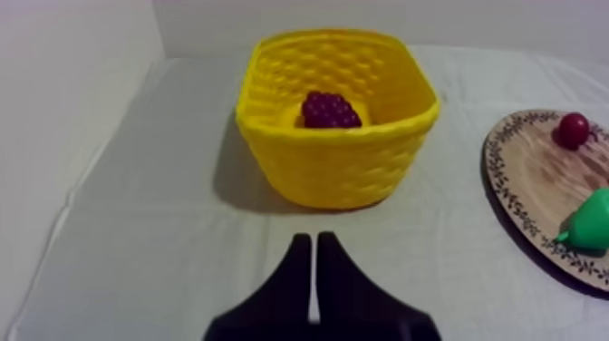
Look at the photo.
the point at column 532, row 296 compared to the point at column 256, row 175, nearer: the point at column 532, row 296
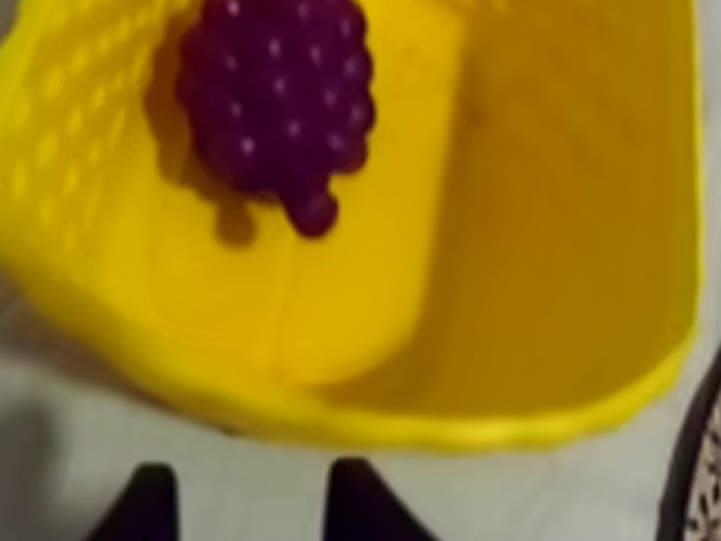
the point at column 544, row 371 compared to the point at column 458, row 7, nearer: the point at column 544, row 371
